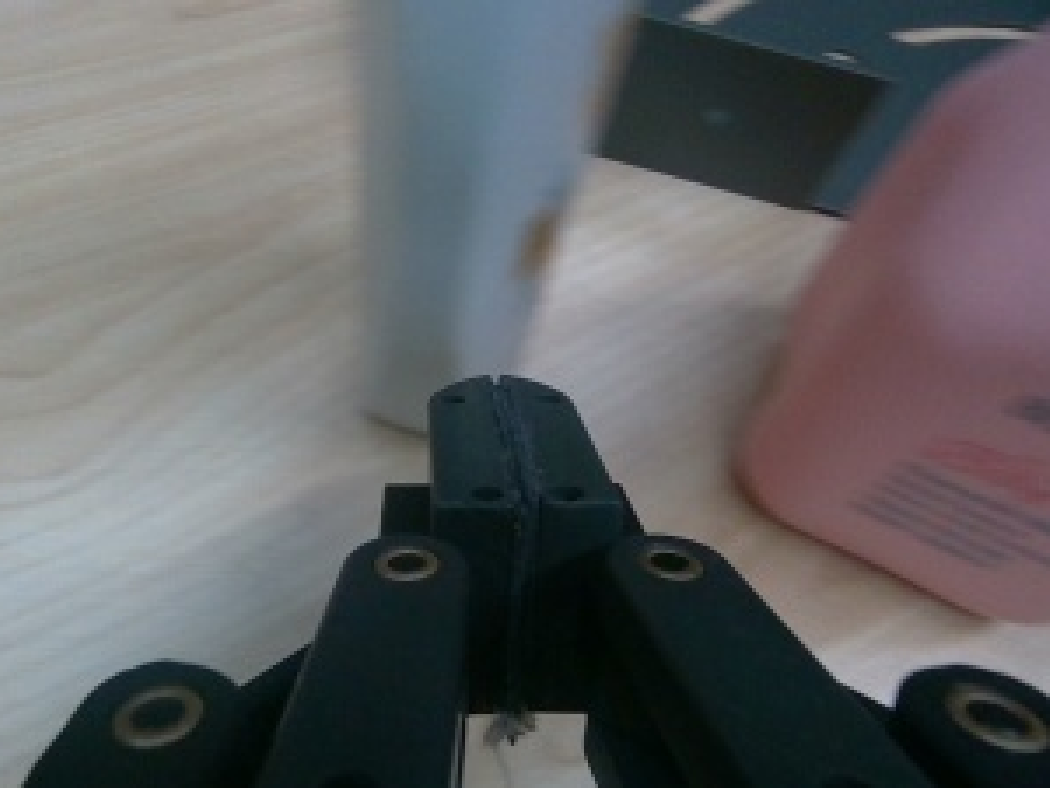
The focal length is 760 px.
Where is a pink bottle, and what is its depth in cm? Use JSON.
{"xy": [957, 443], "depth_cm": 11.5}
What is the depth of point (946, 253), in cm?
10.4
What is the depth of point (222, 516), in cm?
14.8
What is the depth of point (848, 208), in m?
0.202
